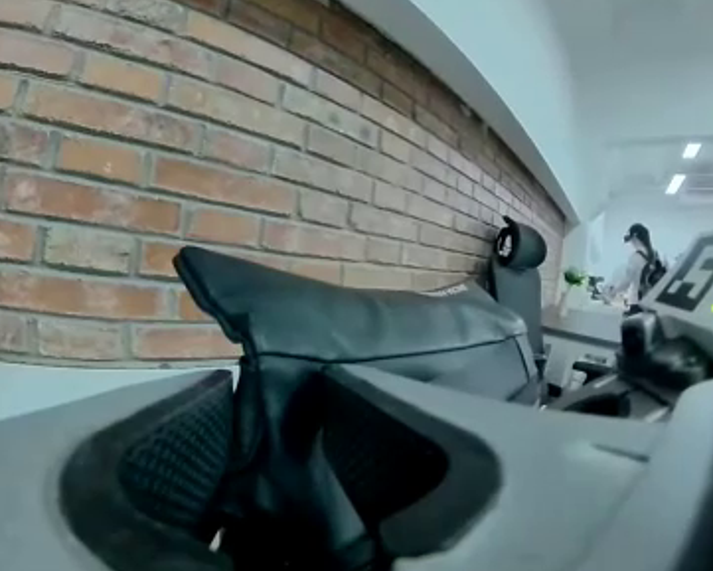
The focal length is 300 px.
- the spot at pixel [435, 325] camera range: 16.8cm
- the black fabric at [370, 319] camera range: 13.9cm
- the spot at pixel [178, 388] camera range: 7.8cm
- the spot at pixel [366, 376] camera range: 10.0cm
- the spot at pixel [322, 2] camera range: 41.8cm
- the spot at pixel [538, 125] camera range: 99.4cm
